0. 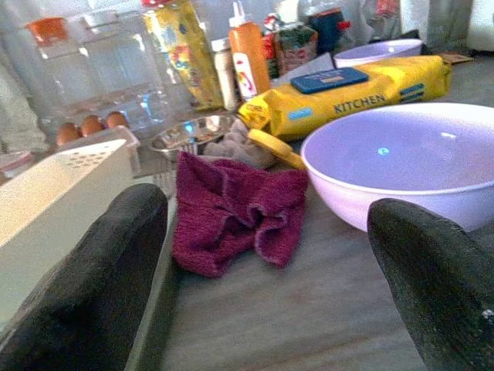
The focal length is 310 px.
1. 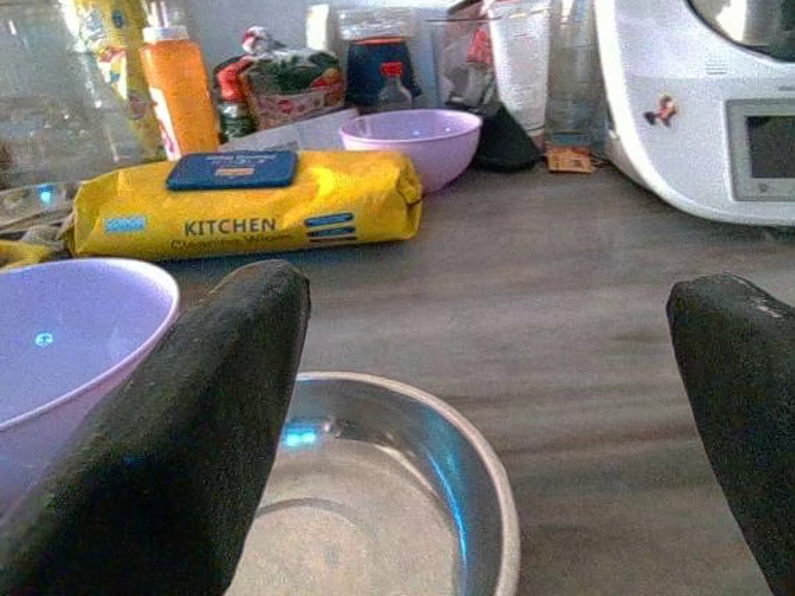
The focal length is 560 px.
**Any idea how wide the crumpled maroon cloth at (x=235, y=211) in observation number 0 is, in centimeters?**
10cm

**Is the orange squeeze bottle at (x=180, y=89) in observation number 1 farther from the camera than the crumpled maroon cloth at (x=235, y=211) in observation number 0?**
yes

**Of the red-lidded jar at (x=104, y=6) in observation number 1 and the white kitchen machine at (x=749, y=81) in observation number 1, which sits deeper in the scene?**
the red-lidded jar

